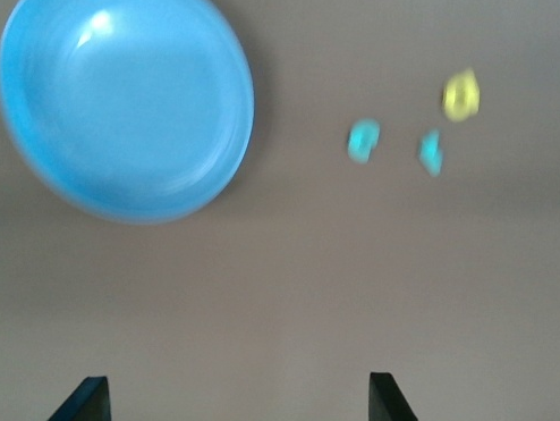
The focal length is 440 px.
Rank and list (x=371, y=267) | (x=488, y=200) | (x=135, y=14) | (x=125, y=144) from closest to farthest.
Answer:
(x=135, y=14)
(x=125, y=144)
(x=488, y=200)
(x=371, y=267)

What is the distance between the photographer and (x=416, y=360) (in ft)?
1.580

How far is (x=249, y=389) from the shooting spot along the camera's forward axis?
50.3 cm

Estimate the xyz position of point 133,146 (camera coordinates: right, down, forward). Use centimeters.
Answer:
(-12.6, -5.4, 37.4)

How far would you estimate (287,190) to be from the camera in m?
0.396

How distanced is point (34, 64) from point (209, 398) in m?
0.393

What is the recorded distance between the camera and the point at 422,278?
43.5 centimetres

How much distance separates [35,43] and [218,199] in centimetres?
18.8

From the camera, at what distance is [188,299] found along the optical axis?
0.449 metres

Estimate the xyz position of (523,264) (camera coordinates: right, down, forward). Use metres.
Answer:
(0.236, 0.053, 0.428)

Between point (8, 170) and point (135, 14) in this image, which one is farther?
point (8, 170)

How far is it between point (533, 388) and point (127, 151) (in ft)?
1.657

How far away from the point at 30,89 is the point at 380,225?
0.320 m

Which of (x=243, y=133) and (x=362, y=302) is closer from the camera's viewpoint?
(x=243, y=133)

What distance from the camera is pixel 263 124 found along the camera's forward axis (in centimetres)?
37.1

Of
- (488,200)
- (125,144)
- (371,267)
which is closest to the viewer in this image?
(125,144)

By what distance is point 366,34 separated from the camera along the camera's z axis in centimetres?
34.1

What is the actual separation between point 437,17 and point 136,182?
27.8cm

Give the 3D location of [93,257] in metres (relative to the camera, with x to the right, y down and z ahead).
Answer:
(-0.184, 0.046, 0.428)

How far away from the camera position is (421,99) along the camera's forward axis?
1.187 ft

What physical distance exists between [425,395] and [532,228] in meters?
0.228

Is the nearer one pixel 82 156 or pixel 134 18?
pixel 134 18

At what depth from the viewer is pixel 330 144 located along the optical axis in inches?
14.90
